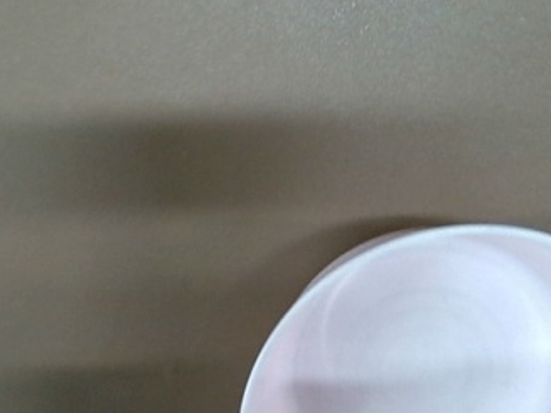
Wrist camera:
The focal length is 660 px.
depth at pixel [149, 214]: 20.5 centimetres
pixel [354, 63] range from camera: 19.7 centimetres
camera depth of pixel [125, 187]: 20.4 centimetres
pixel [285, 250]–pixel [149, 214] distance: 4.5 centimetres
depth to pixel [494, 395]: 21.8 centimetres
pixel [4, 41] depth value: 19.4 centimetres
